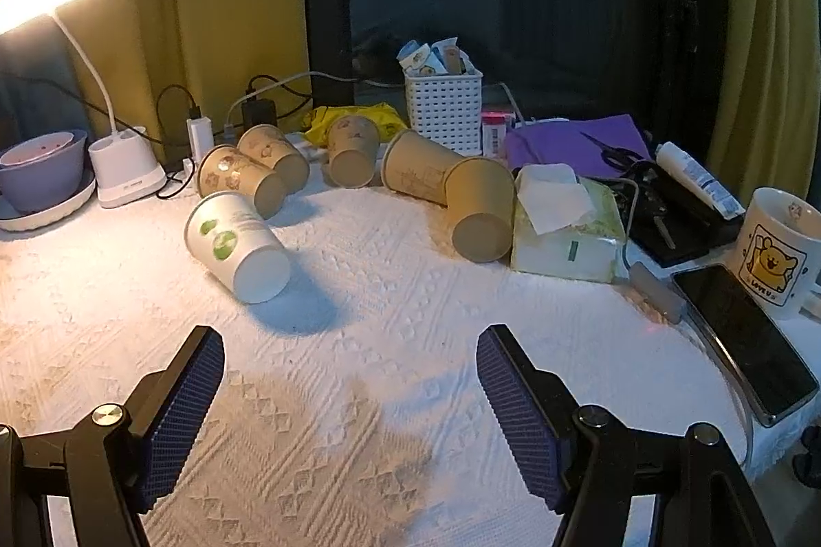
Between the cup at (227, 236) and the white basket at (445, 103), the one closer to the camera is the cup.
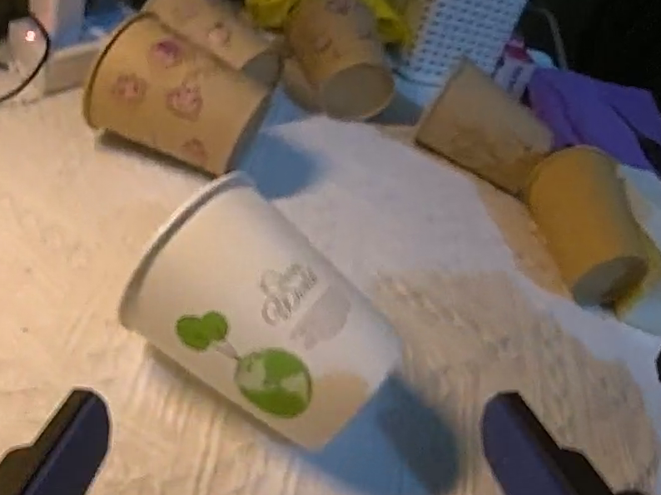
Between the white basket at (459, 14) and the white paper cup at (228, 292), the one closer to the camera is the white paper cup.
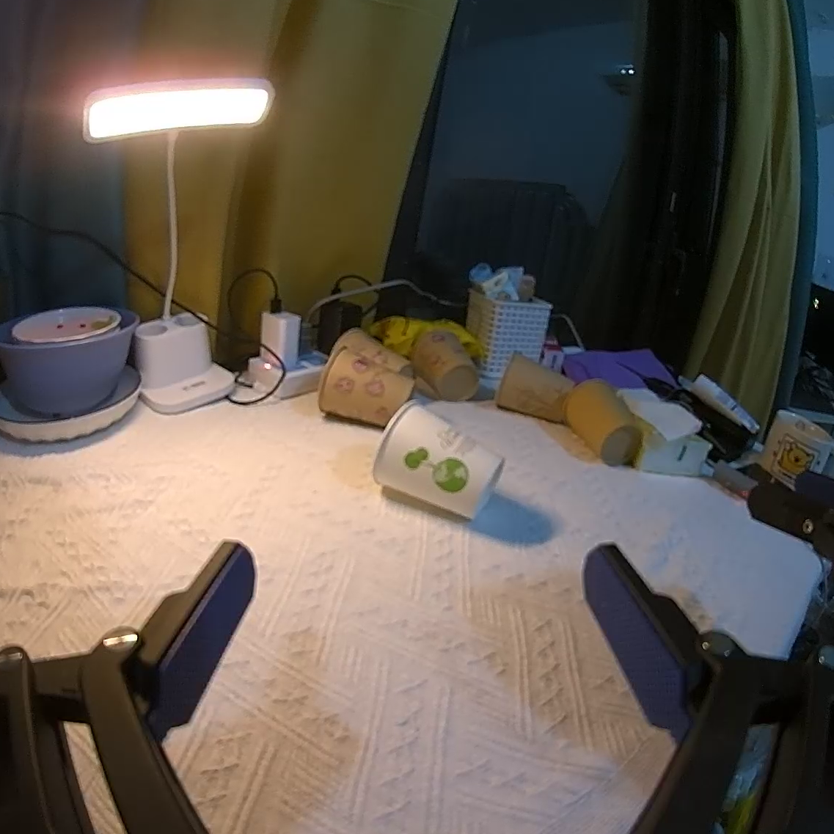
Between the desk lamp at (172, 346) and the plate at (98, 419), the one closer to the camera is the plate.
